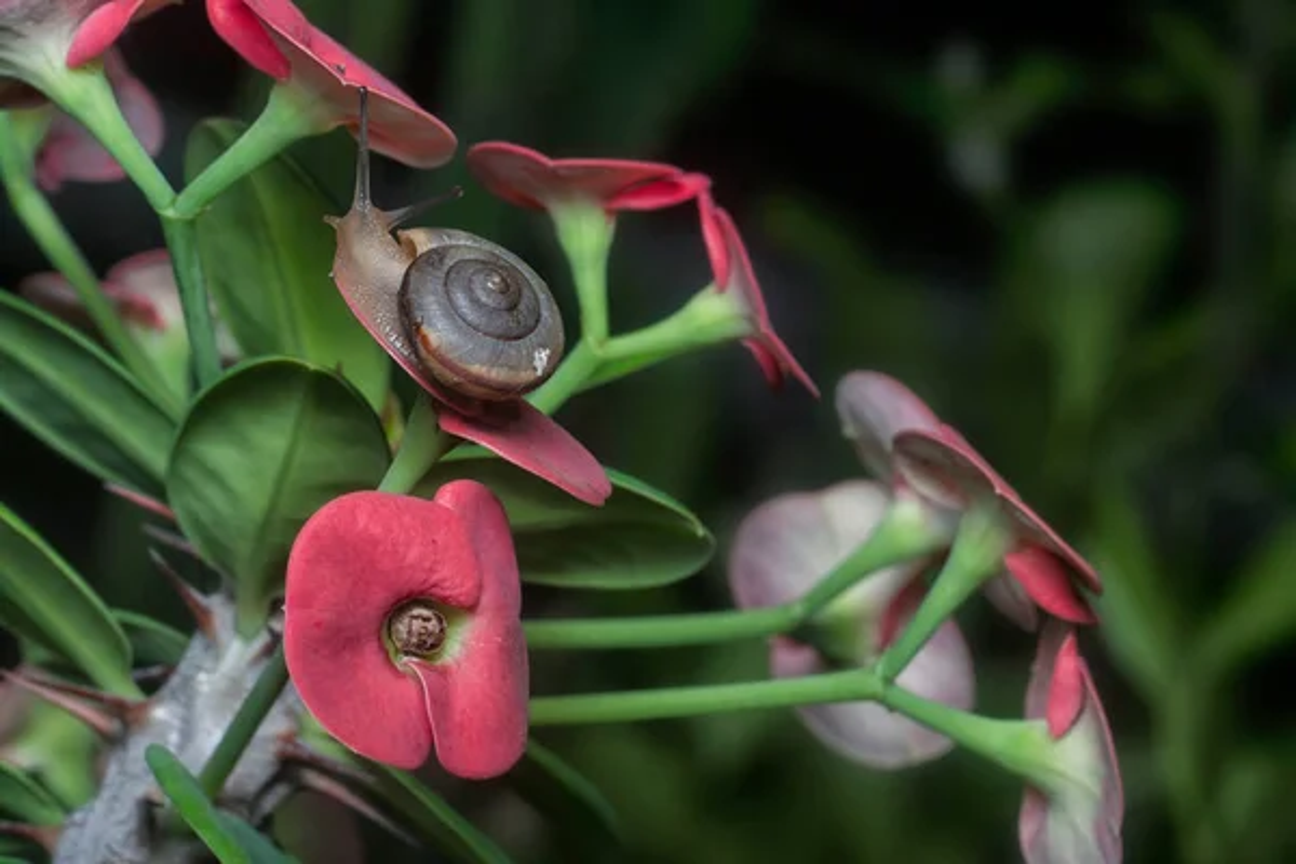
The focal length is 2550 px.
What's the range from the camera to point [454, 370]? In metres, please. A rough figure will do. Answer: The depth is 0.18 metres.
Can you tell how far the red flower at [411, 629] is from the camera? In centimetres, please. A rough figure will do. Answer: Roughly 19 centimetres from the viewpoint.
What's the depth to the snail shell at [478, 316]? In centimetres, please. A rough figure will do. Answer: I'd say 18 centimetres.
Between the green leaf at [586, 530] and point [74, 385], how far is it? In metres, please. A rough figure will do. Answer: Just about 0.05 metres.
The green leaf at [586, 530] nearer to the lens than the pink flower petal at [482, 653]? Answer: no
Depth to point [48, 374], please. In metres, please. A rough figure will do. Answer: 0.22 metres or so.
